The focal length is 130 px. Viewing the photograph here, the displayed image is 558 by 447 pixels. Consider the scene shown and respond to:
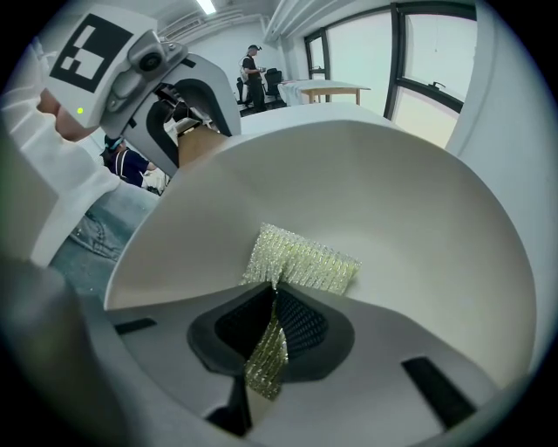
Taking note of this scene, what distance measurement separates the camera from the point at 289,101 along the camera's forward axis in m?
1.388

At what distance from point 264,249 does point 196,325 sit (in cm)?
9.0

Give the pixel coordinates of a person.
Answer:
[251, 66]

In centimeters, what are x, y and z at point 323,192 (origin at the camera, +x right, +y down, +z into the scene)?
(5.0, -2.9, 13.5)

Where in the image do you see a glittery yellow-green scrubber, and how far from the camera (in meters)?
(300,259), 0.124 meters

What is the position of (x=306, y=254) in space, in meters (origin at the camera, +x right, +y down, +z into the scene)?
(0.028, 0.034, 0.125)

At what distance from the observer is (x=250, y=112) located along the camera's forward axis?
3.074 metres

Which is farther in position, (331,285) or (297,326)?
(331,285)

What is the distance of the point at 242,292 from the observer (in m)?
0.079

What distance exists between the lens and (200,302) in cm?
6.1

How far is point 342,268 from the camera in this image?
11.7cm

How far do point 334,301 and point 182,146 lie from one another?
0.192m

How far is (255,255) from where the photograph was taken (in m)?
0.131

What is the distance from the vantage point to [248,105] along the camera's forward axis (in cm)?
299.7

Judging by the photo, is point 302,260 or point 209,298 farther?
point 302,260

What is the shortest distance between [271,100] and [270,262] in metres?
4.133

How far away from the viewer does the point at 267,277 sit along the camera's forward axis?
0.409 ft
